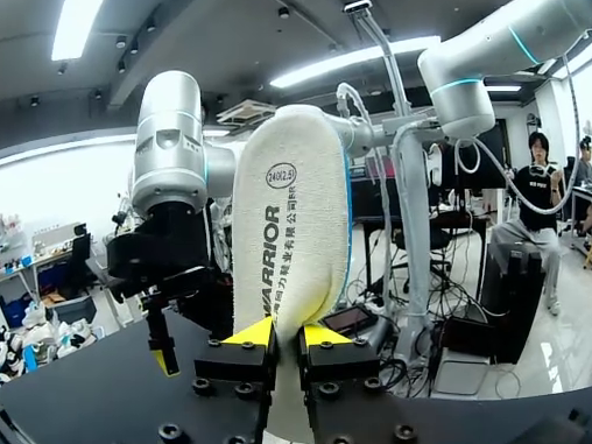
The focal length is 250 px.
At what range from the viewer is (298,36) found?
9.941 feet

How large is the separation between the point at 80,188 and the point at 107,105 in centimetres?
151.9

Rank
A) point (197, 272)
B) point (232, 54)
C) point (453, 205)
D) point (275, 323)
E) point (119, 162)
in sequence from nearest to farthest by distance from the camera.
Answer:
point (275, 323) < point (197, 272) < point (453, 205) < point (232, 54) < point (119, 162)

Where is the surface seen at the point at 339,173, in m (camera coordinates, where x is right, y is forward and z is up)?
(0.022, 0.119, 0.024)

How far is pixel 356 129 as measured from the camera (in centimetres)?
77.3

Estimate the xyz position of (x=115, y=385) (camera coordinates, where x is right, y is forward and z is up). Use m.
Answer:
(-0.357, 0.308, -0.322)

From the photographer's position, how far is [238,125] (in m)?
5.656

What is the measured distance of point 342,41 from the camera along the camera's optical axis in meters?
3.169

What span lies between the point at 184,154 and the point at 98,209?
177.76 inches

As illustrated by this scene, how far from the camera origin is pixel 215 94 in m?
4.546

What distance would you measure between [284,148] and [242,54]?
4.217 m

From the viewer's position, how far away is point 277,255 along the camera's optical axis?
0.407ft

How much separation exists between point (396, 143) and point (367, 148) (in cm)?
11.5

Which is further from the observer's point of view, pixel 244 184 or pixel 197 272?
pixel 197 272

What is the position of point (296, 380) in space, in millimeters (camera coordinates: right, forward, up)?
(1, 109, -82)

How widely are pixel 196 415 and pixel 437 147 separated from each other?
104.3 cm

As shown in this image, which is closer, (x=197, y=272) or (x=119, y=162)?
(x=197, y=272)

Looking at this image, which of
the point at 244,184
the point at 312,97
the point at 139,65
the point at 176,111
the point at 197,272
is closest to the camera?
the point at 244,184

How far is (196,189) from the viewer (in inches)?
10.36

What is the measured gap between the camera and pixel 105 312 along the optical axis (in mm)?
2046

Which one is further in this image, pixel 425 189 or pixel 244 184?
pixel 425 189

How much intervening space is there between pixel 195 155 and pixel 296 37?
3.930 metres

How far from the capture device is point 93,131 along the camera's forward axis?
2.997 m
